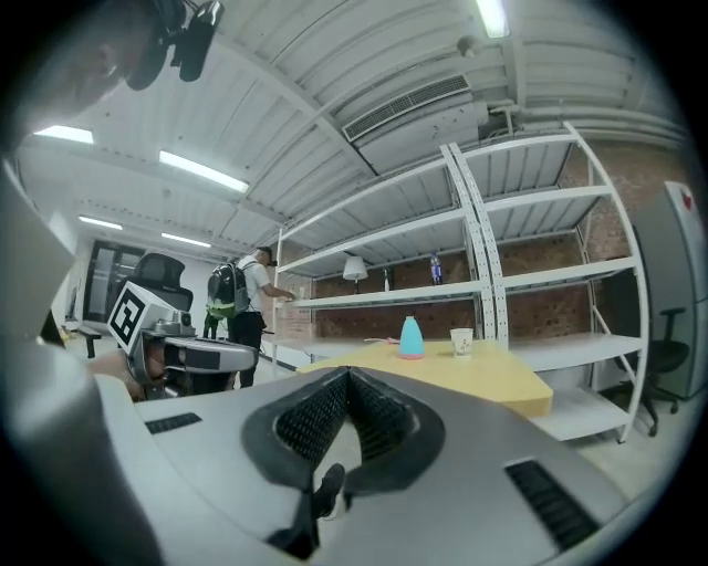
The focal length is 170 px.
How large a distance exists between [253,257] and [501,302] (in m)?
1.783

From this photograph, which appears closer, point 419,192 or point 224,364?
point 224,364

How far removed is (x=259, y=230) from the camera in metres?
3.577

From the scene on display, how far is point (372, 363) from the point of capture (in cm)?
52.1

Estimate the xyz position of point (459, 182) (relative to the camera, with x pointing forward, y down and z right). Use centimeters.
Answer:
(81.6, -61.9, 66.0)

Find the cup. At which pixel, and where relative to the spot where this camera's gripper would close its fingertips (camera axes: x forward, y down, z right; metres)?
(461, 343), offset (0.343, 0.130, 0.353)

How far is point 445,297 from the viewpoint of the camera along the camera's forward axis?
4.495 feet

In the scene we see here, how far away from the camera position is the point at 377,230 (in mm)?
1872

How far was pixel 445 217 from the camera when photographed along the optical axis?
858 mm

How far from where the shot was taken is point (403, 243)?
1.295 meters

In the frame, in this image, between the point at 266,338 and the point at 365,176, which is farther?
the point at 266,338

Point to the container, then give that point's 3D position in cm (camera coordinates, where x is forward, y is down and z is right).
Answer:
(409,337), at (52.9, 17.8, 19.8)

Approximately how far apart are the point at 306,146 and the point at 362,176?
2.933ft

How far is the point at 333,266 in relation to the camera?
1.827 metres

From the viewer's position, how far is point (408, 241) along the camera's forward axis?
1.260 metres

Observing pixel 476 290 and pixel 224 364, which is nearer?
pixel 224 364

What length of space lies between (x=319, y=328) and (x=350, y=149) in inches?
89.74

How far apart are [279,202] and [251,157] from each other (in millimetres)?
1060

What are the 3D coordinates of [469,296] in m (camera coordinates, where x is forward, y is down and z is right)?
(1.206, 0.100, 0.977)
